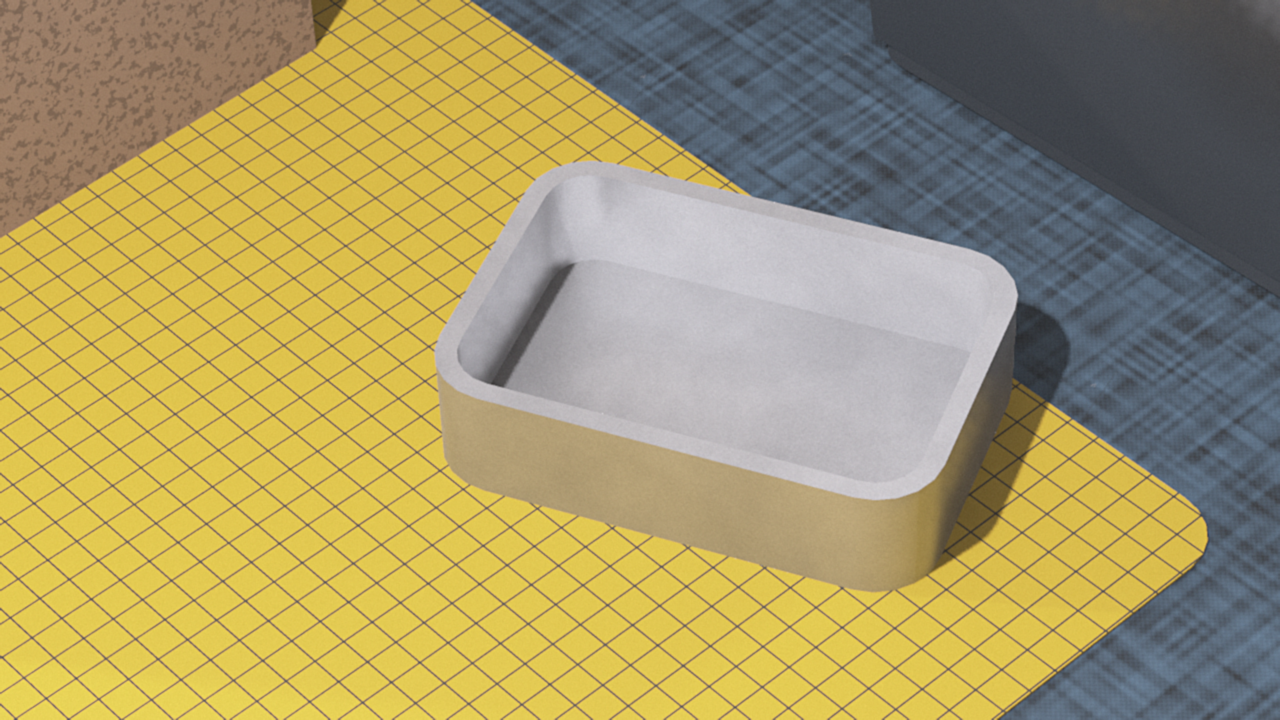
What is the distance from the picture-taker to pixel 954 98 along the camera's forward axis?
1.073 m

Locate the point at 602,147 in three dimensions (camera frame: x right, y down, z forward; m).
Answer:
(-0.011, -0.060, 1.064)

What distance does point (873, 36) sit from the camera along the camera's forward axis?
109.7 centimetres

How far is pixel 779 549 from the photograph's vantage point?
0.943 metres

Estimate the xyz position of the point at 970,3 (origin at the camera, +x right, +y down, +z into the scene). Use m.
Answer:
(0.091, -0.098, 1.033)

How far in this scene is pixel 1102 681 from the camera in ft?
3.023

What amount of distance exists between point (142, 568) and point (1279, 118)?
31.1 cm

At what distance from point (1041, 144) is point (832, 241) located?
0.310 ft

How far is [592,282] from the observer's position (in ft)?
3.349

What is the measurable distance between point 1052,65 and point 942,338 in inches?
3.31

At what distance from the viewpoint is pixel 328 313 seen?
1.019 meters

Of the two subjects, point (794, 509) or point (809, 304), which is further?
point (809, 304)

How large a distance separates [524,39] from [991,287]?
0.192 m

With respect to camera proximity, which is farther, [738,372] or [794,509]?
[738,372]

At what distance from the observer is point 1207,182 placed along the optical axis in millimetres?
1002

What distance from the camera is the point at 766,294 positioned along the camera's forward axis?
1012 mm

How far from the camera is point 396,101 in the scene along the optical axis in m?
1.080

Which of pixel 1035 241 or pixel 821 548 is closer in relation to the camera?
pixel 821 548

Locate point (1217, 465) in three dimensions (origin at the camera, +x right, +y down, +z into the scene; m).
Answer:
(0.149, 0.027, 0.972)

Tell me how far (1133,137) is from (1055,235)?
0.038m

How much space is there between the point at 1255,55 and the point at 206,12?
29.9cm
